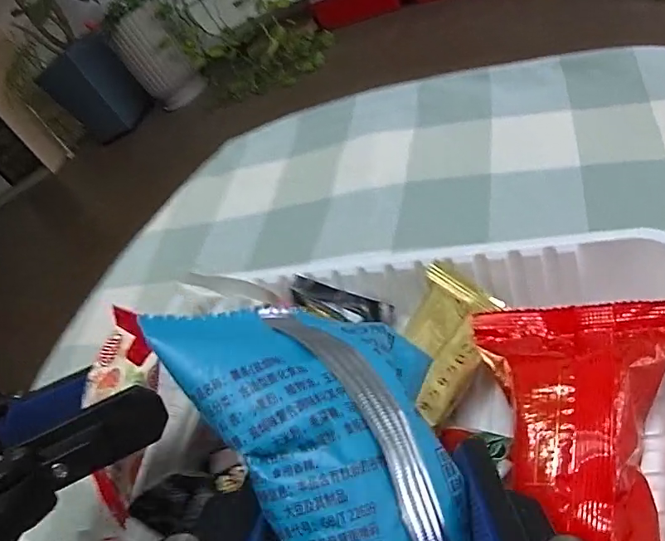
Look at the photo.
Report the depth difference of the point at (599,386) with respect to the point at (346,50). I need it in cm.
-157.4
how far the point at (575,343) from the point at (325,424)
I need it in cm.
10.1
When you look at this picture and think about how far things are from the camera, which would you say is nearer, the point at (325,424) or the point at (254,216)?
point at (325,424)
